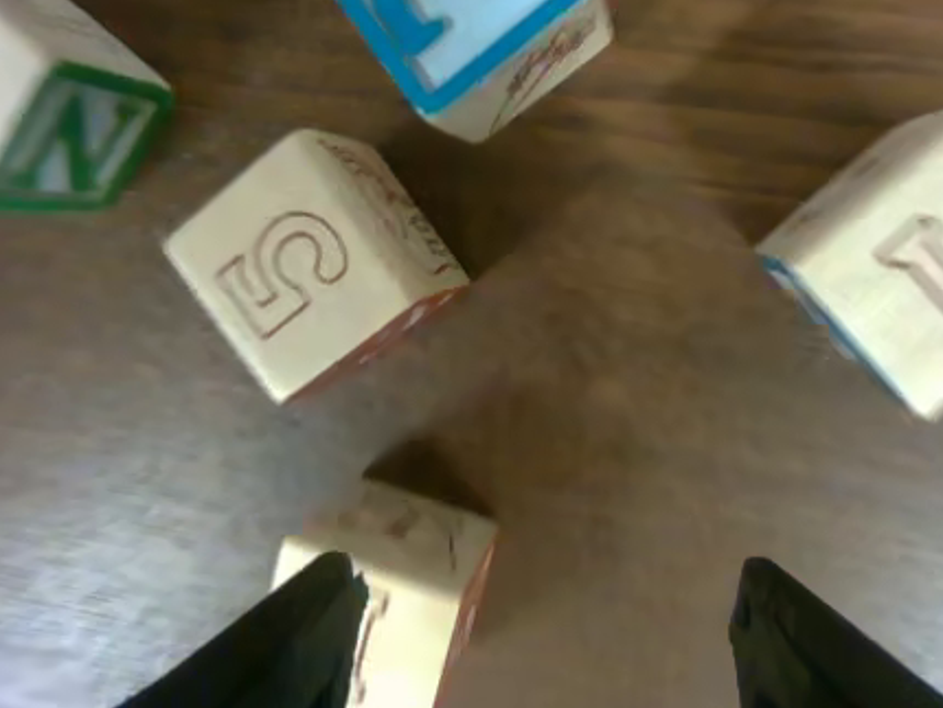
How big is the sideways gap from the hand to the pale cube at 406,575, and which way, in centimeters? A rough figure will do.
2 centimetres to the left
